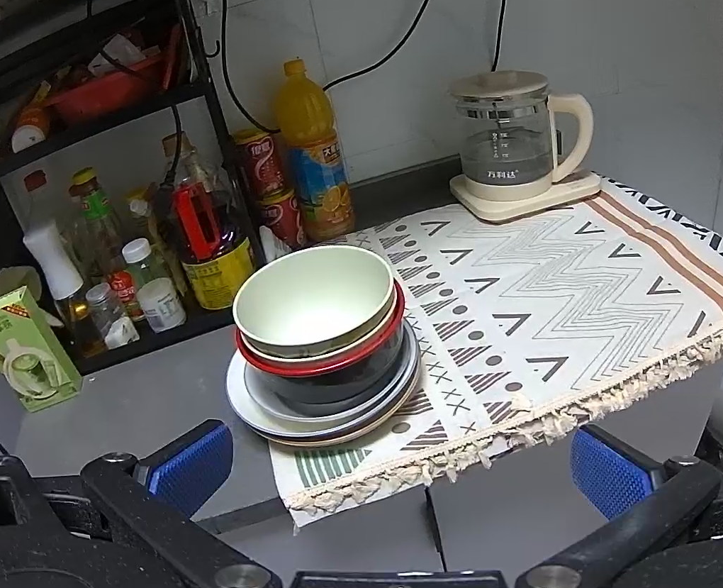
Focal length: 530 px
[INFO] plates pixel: x=325, y=423
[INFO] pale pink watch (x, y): can't see any pale pink watch
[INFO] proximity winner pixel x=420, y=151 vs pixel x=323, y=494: pixel x=323, y=494
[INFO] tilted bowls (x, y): x=317, y=302
